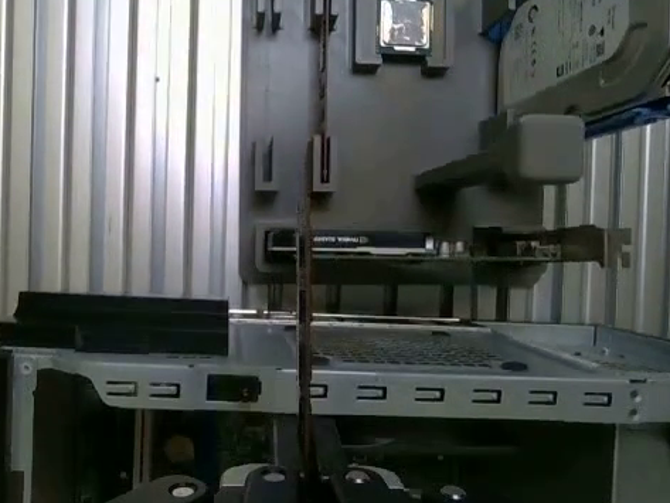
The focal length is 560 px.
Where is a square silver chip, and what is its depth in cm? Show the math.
Pixel: (405, 16)
Opposite edges: (378, 26), (431, 26)
Size in the image = 431 - 378 = 53 px
Real size ~ 3.4 cm
Depth = focal length * real size / size in the image = 560 * 3.4 / 53 = 35.9 cm
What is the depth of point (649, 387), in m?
0.212
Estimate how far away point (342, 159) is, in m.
0.365
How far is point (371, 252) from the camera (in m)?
0.295
